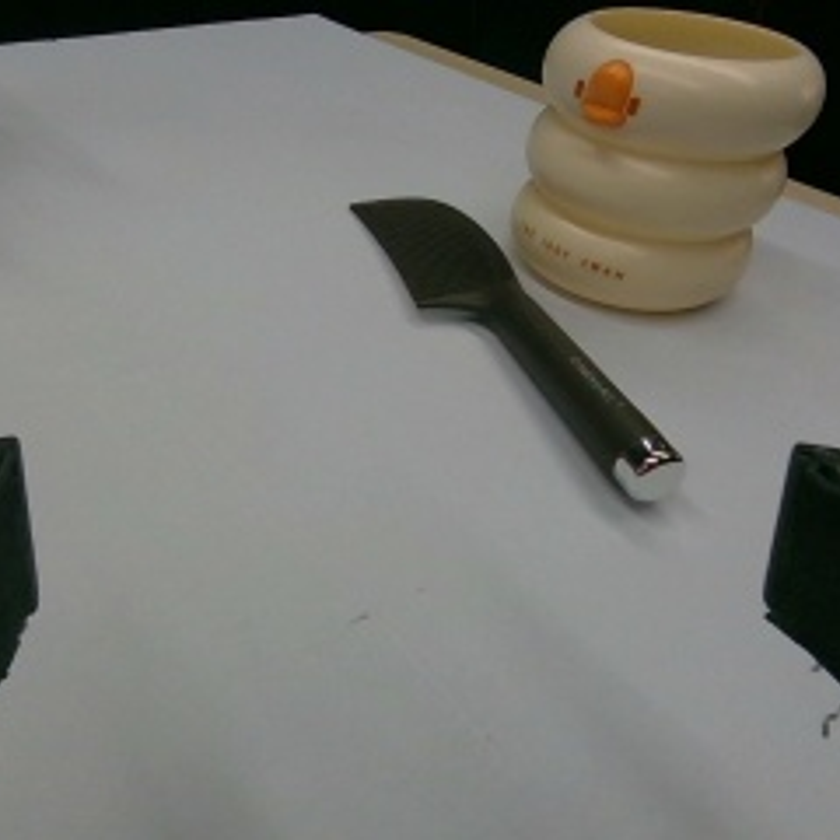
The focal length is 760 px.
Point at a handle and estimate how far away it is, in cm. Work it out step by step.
Location: (617, 432)
Opposite edges: (560, 416), (604, 375)
Size in pixels = √((604 - 560)² + (416 - 375)²) = 60 px
True size ≈ 1.9 cm
Depth = focal length × true size / size in pixels = 760 × 1.9 / 60 = 24.1 cm
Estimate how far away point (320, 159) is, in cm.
42.5
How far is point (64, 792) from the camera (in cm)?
15.6
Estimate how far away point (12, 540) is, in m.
0.078
